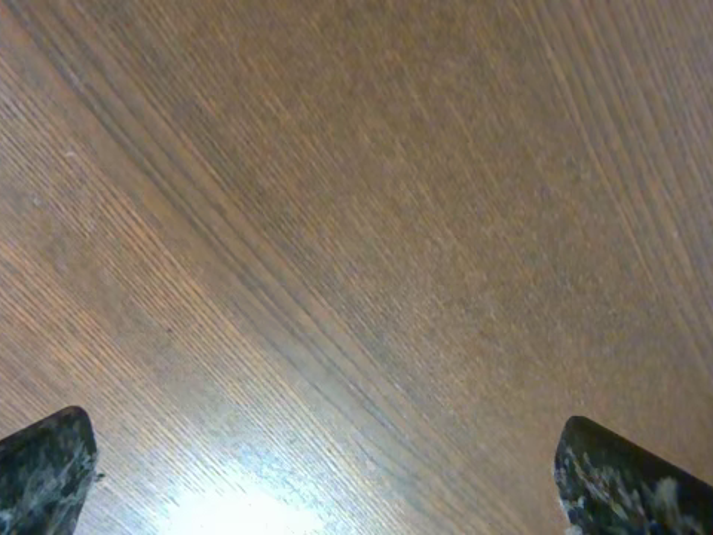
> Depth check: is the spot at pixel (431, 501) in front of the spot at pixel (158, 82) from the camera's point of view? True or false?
false
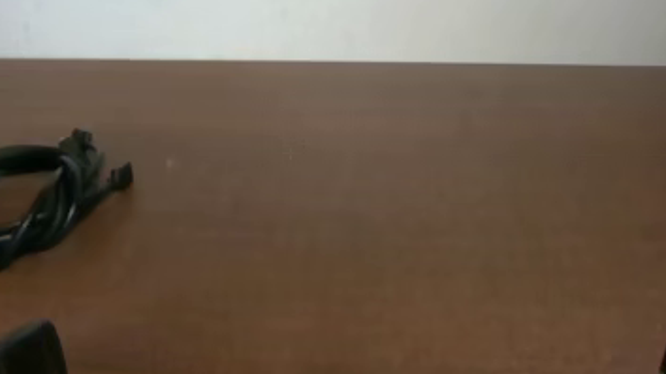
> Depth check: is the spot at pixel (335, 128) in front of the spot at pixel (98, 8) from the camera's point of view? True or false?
true
